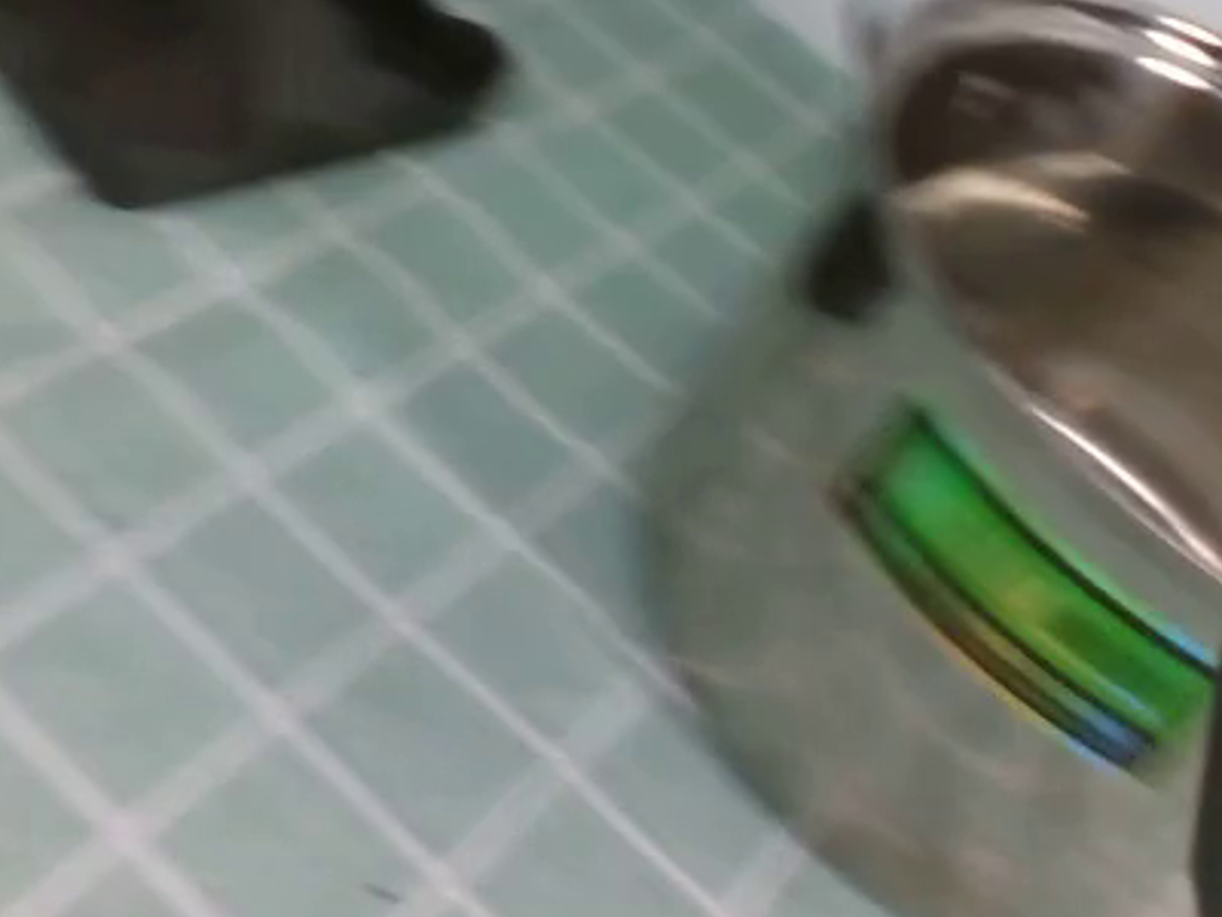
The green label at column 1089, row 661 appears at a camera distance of 34.8 centimetres.
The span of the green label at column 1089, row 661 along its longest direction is 7.6 centimetres.
